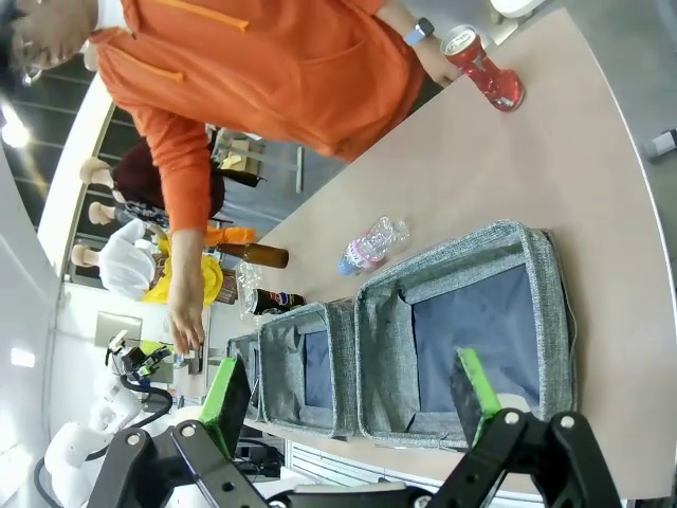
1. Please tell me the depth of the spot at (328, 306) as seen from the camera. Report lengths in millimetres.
Its depth is about 595 millimetres.
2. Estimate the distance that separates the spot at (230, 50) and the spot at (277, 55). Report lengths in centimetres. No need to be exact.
Best guess: 8 centimetres.
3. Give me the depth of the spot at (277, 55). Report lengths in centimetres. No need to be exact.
I'd say 59 centimetres.
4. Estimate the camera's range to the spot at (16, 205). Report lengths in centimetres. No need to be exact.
It's 266 centimetres away.
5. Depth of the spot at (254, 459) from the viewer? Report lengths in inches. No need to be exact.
90 inches from the camera.
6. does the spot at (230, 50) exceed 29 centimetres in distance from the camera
Yes.
